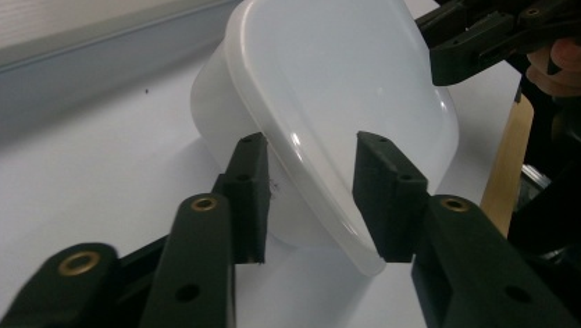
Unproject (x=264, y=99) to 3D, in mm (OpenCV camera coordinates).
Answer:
(-9, -22, 103)

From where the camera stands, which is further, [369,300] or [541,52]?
[541,52]

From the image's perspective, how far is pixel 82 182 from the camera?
0.14m

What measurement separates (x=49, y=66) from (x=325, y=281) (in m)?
0.19

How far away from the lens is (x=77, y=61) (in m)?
0.17

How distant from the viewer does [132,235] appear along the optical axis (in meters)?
0.14

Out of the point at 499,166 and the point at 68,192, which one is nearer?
the point at 68,192

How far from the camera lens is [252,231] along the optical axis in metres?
0.08

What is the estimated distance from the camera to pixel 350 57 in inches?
6.25

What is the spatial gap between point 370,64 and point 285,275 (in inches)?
4.80

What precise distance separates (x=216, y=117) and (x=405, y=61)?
0.390 feet

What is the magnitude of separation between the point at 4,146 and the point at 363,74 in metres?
0.17

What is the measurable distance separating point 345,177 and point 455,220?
0.05 m

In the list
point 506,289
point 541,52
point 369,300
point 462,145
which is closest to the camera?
point 506,289

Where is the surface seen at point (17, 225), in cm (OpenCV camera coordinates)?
(-11.3, 2.6, 12.4)

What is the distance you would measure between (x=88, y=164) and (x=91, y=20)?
0.283 ft

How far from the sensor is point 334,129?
0.13 meters

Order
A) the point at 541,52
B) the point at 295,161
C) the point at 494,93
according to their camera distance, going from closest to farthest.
the point at 295,161
the point at 541,52
the point at 494,93

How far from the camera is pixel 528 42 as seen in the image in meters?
0.16

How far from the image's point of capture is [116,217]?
0.455 ft

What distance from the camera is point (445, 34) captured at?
198 millimetres

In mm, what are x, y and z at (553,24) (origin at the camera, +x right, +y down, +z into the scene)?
(137, -73, 155)

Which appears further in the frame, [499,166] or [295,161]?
[499,166]
